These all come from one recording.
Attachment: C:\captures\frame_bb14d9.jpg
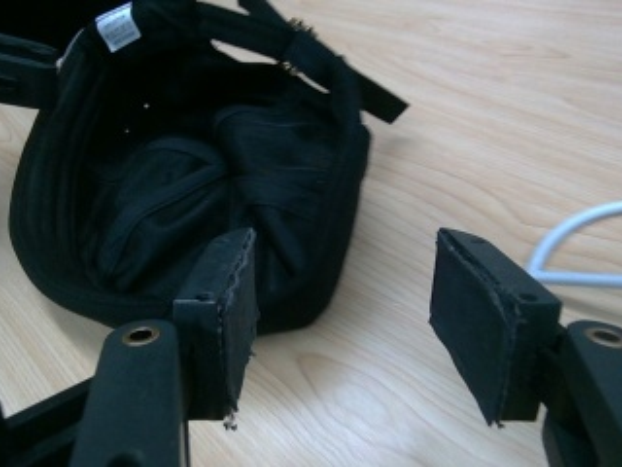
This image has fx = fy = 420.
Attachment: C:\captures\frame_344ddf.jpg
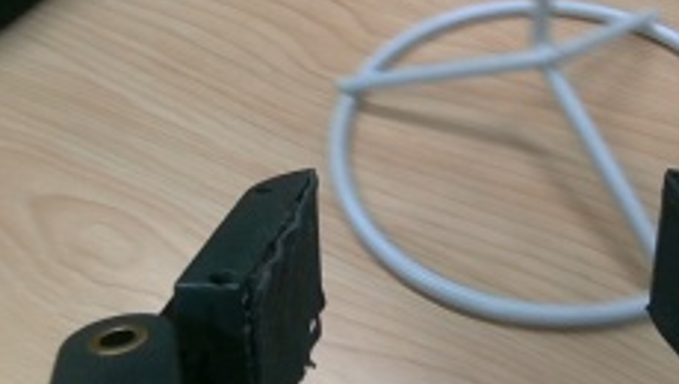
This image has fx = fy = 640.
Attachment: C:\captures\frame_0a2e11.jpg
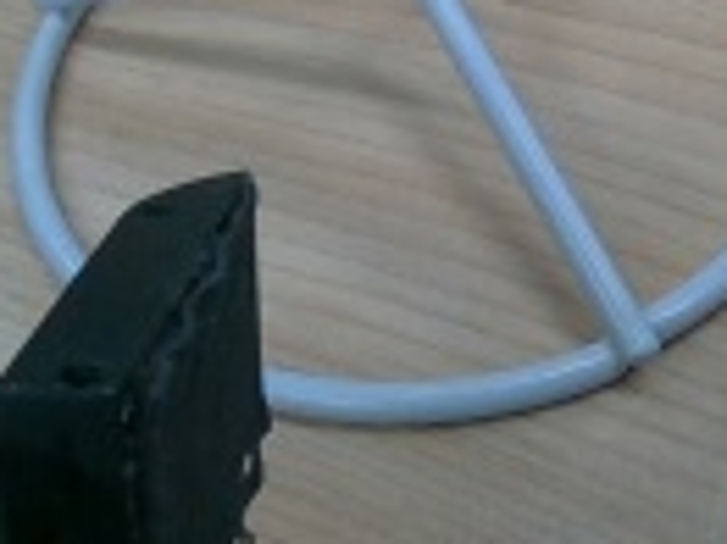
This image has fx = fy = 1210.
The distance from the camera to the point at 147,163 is 199 mm.
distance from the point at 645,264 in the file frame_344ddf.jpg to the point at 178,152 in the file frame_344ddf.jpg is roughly 149 mm
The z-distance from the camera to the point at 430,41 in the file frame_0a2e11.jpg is 208 mm.
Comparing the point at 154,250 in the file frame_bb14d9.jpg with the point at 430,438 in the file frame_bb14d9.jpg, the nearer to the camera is the point at 430,438 in the file frame_bb14d9.jpg.
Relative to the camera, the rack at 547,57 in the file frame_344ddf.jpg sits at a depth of 178 mm.
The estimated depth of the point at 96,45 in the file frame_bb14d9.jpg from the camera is 229 mm.
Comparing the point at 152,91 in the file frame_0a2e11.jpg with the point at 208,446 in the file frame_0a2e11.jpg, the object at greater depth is the point at 152,91 in the file frame_0a2e11.jpg.
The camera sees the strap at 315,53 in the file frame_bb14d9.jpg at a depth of 209 mm.
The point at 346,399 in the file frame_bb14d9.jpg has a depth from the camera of 166 mm.
